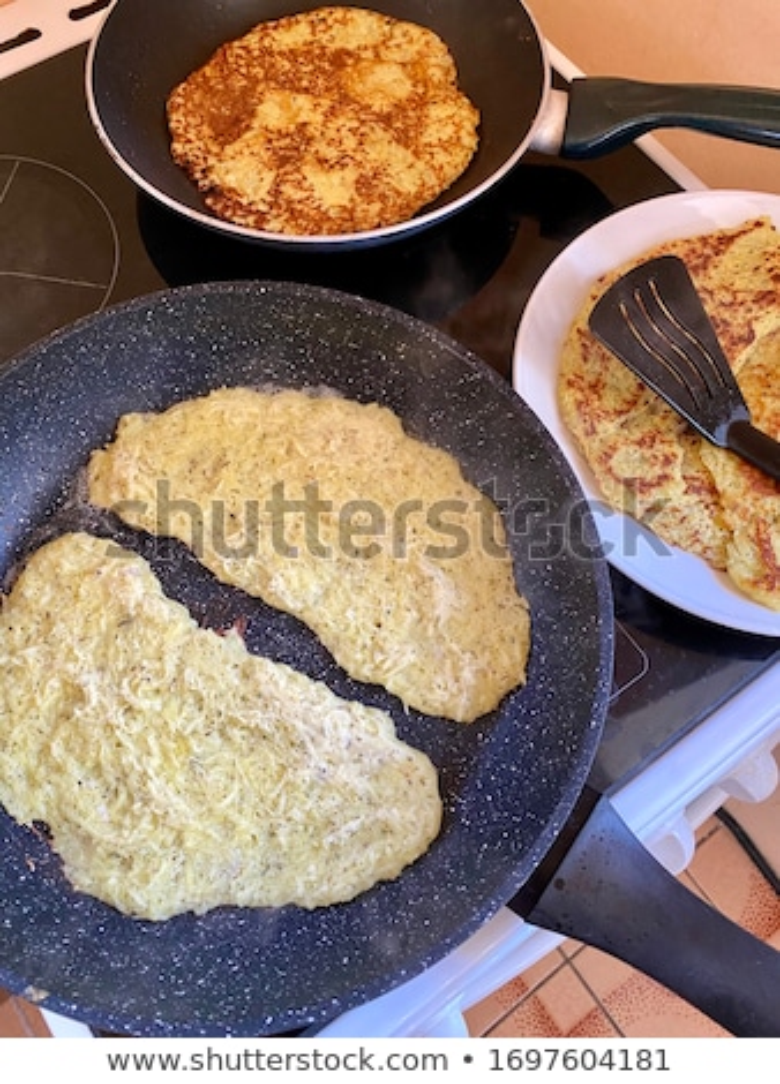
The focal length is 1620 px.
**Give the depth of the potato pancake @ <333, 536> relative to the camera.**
0.643 m

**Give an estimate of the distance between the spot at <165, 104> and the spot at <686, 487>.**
0.278 m

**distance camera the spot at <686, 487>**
0.628 m

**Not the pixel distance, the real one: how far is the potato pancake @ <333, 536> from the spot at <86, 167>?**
0.209 m

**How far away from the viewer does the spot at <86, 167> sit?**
0.714 m

